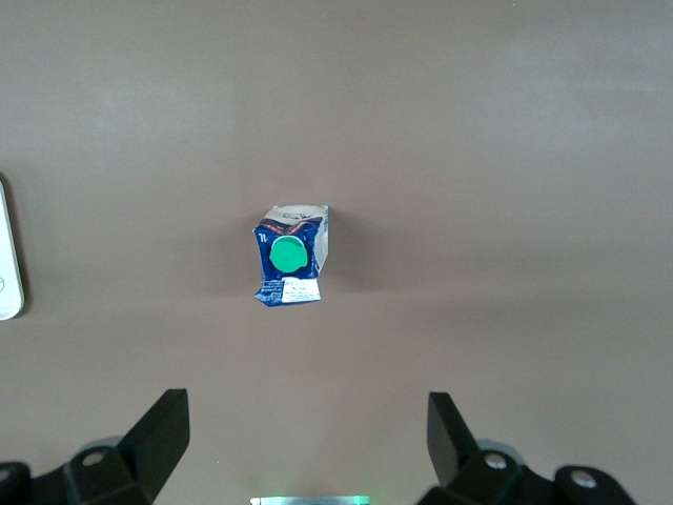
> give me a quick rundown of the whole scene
A small blue and white carton with a round green cap sits near the middle of a plain greyish-beige surface. Two black gripper fingers come in from the bottom corners, with a shiny teal-edged strip between them at the bottom edge. Part of a white object with a rounded corner shows at the left edge.
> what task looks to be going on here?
The open gripper seems to be lining up to pick something up off the plain surface, though nothing is held yet.
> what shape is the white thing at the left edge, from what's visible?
Long and flat with a rounded corner
> Tell me how far into the scene the surface at (498,75) sits, measured from the camera.
It's roughly 52 centimetres from the lens.
